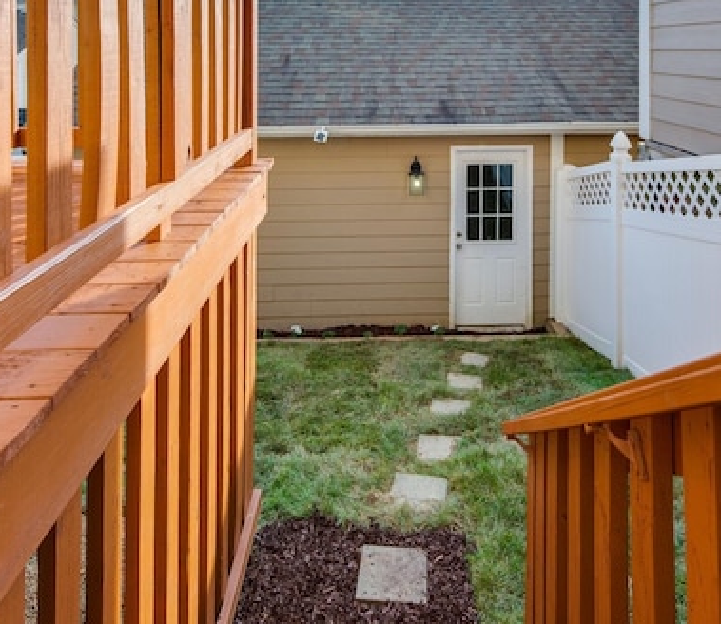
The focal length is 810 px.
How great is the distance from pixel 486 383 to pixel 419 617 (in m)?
3.14

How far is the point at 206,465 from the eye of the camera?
2502 millimetres

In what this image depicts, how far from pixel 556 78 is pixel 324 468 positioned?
5425 mm

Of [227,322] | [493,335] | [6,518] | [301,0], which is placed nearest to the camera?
[6,518]

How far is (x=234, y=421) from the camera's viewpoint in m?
3.11

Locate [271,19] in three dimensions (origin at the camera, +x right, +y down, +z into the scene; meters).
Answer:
(-0.99, -3.25, 8.98)

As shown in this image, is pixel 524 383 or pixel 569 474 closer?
pixel 569 474

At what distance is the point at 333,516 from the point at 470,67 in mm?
5859

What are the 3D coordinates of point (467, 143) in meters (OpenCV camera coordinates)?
(1.04, -1.64, 7.79)

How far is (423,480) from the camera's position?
14.1 feet

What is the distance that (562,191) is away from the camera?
7.63 m

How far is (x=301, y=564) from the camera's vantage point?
11.3 feet

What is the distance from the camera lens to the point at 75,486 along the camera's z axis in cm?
121

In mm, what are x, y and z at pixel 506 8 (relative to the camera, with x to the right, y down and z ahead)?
(1723, -3562, 9342)

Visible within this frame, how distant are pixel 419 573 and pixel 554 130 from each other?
17.3 feet

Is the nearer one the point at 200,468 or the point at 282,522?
the point at 200,468

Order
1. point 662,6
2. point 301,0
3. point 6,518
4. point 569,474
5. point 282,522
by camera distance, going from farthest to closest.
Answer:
1. point 301,0
2. point 662,6
3. point 282,522
4. point 569,474
5. point 6,518

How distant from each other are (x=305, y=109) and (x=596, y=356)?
3645 millimetres

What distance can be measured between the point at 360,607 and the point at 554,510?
1.55m

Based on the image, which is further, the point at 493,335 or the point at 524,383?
the point at 493,335

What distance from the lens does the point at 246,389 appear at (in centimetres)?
344

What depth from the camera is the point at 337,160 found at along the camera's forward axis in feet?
25.7

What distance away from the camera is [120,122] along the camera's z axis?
4.87ft
